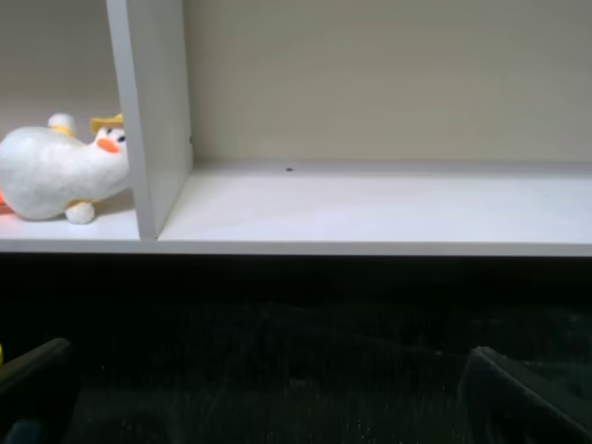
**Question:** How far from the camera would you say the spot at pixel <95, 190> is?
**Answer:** 33 centimeters.

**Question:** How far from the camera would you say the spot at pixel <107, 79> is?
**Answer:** 41 centimeters.

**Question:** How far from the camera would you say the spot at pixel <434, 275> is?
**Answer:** 42 centimeters.

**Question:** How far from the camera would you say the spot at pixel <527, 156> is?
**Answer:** 50 centimeters.

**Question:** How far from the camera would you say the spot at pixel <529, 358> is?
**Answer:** 33 centimeters.

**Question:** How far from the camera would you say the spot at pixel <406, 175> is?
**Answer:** 45 centimeters.

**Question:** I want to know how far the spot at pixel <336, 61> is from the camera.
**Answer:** That's 43 centimeters.

